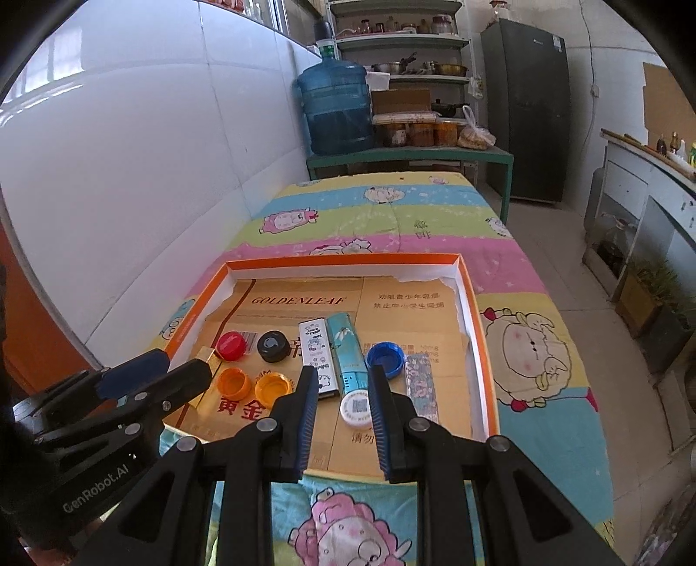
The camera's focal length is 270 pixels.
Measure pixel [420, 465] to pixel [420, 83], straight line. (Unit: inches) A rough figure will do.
About 93 in.

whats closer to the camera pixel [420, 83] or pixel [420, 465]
Pixel [420, 465].

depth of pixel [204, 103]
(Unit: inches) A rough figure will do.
About 14 in.

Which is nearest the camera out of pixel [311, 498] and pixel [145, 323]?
Pixel [311, 498].

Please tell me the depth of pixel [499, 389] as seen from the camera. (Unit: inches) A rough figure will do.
About 7 in.

